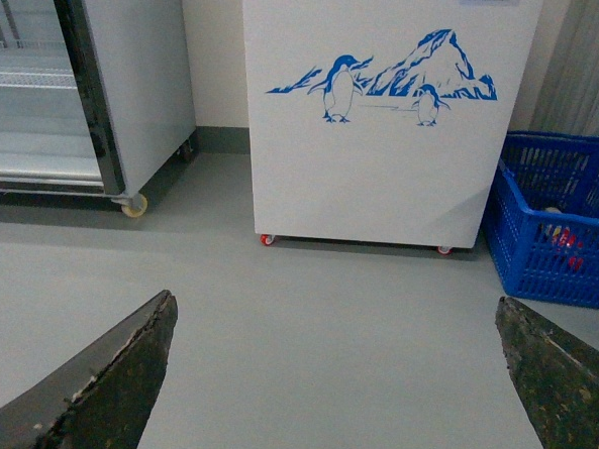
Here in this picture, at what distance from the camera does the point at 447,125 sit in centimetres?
74.1

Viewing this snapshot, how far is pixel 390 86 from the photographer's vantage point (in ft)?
2.35

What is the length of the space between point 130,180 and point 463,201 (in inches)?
28.63

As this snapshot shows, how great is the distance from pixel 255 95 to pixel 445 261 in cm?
54.8

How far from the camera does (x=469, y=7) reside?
644mm

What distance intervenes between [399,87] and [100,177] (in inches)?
27.78

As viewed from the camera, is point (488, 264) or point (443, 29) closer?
point (443, 29)

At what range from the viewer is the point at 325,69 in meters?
0.71

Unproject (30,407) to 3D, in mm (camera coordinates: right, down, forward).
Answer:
(-42, 28, 62)

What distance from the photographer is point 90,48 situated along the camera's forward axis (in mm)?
762

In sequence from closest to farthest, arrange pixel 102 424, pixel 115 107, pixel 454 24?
1. pixel 102 424
2. pixel 454 24
3. pixel 115 107

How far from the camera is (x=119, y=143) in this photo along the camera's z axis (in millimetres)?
863

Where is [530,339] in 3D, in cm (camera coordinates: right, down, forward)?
(5.0, 2.5, 8.6)

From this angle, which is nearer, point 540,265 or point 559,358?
point 559,358

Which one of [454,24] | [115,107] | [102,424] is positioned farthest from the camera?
[115,107]

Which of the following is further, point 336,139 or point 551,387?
point 336,139

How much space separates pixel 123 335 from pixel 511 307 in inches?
3.37

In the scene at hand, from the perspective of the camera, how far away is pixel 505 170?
81.3cm

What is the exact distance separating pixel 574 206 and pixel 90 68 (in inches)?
43.91

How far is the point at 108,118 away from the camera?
2.721ft

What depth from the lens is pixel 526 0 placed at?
633 millimetres

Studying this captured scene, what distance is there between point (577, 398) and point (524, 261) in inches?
30.81

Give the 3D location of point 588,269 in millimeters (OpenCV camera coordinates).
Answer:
(542, 85, 748)
